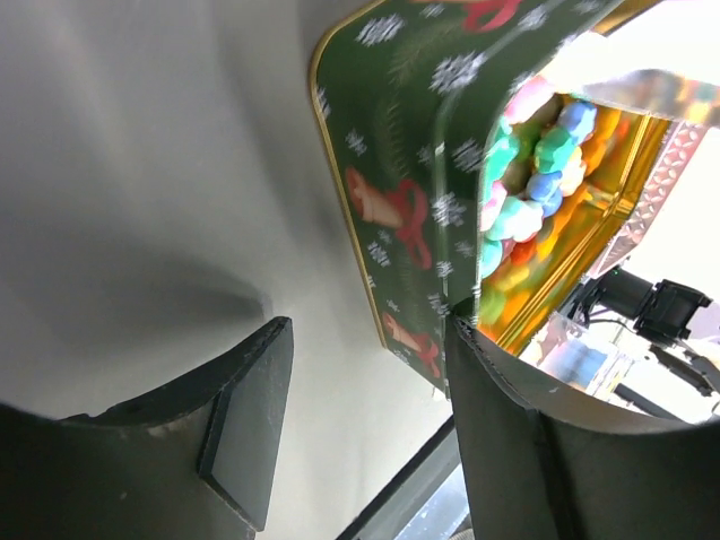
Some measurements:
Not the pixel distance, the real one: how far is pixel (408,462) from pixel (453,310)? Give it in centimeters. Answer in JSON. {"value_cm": 30.9}
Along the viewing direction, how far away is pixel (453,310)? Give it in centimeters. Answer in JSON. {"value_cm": 14.3}
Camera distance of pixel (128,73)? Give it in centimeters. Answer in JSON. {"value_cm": 8.5}
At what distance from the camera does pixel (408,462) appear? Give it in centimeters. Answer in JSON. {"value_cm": 40.4}
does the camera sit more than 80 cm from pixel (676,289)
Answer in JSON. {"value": false}
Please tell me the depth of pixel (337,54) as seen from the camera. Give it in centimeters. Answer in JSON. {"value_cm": 11.0}
